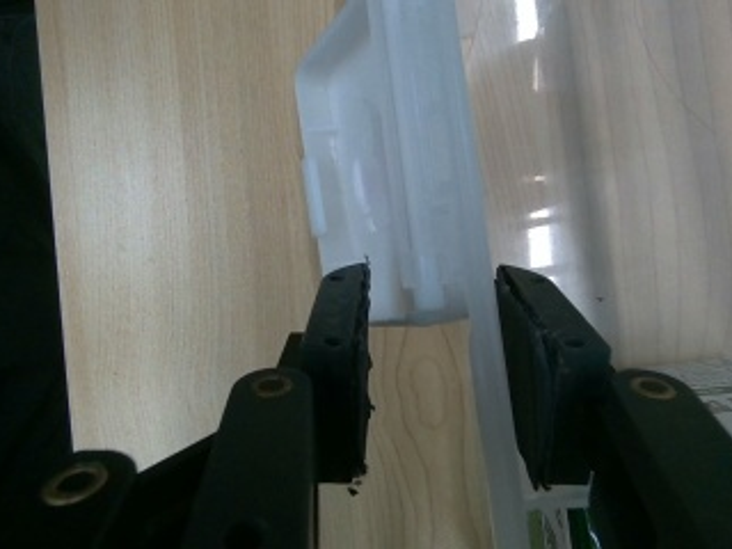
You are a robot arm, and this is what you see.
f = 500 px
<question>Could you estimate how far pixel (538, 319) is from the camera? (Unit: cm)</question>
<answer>Roughly 8.0 centimetres from the viewpoint.</answer>
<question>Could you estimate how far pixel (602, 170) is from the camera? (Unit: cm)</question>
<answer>Roughly 16.7 centimetres from the viewpoint.</answer>
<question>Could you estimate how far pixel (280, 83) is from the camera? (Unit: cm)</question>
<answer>Roughly 18.0 centimetres from the viewpoint.</answer>
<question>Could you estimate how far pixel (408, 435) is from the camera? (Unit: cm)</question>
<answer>Roughly 17.2 centimetres from the viewpoint.</answer>
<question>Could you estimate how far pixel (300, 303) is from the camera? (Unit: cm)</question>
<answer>Roughly 17.7 centimetres from the viewpoint.</answer>
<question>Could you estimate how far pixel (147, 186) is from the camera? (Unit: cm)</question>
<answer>Roughly 18.4 centimetres from the viewpoint.</answer>
